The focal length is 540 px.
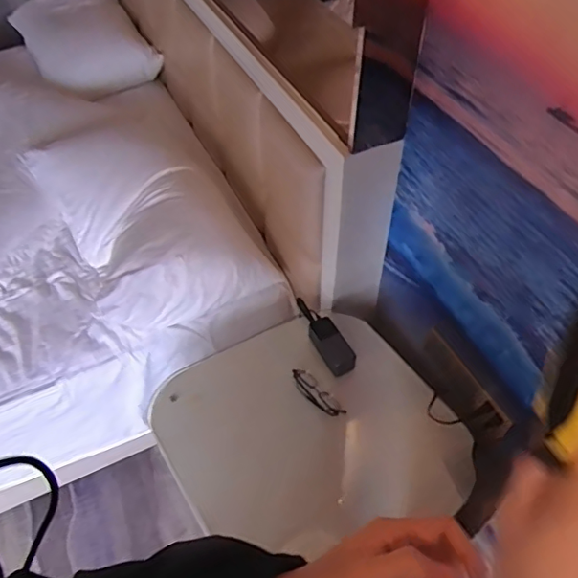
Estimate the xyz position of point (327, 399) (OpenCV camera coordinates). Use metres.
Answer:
(0.081, 0.230, 1.126)

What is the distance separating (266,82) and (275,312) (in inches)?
21.58

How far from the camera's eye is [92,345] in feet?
4.196

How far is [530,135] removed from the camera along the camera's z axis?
71.1cm

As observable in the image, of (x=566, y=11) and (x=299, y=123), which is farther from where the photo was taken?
(x=299, y=123)

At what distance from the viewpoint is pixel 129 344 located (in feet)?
4.244

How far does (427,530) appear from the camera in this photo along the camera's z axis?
341 millimetres

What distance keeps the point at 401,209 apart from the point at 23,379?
924 mm

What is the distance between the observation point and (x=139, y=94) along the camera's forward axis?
1.865 m

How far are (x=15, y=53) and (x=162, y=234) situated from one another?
1.680 metres

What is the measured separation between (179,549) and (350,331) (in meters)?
0.881

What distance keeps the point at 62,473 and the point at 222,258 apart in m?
0.747

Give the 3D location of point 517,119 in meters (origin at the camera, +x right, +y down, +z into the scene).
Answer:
(0.302, -0.225, 0.716)

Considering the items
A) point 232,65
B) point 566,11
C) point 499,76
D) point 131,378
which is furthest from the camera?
point 232,65

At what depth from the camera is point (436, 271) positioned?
40.64 inches

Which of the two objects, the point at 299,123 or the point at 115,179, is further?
the point at 115,179

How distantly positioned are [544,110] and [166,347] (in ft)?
3.188

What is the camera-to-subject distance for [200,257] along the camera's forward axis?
1.260m

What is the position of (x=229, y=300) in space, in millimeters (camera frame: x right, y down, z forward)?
(-144, 27, 1307)

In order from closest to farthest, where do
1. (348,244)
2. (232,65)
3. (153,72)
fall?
1. (348,244)
2. (232,65)
3. (153,72)

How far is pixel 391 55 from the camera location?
89.2 cm

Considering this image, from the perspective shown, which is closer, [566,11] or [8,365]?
[566,11]

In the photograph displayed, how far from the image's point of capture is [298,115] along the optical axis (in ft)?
3.890
